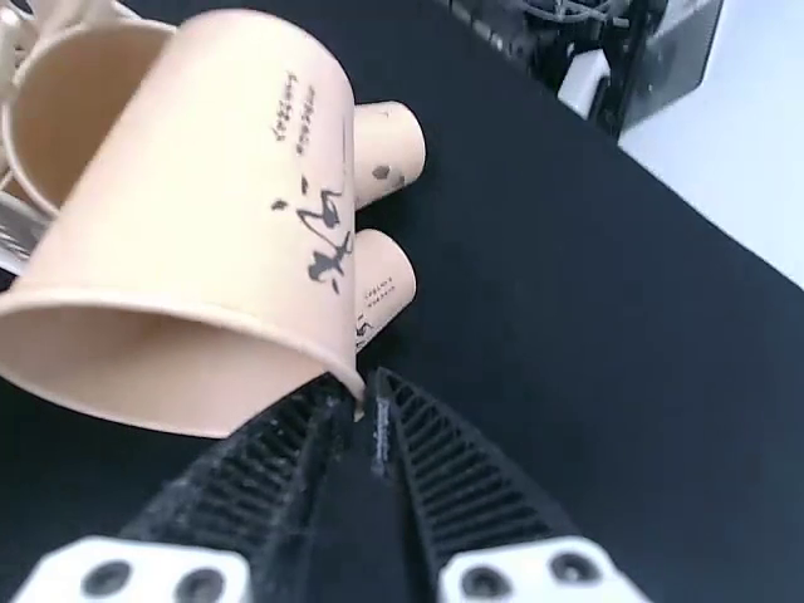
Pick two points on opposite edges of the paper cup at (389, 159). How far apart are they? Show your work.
True size ≈ 5.5 cm
Edge pixels: (388, 102), (391, 191)
Size in the image = √((391 - 388)² + (191 - 102)²) = 89 px
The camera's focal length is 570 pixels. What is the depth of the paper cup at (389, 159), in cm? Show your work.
Depth = focal length · true size / size in the image = 570 · 5.5 / 89 = 35.2 cm
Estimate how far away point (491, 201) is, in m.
0.434
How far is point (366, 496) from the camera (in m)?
0.350
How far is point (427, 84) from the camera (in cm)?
43.2
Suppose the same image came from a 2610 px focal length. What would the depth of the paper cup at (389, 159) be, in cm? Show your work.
Depth = focal length · true size / size in the image = 2610 · 5.5 / 89 = 161.3 cm
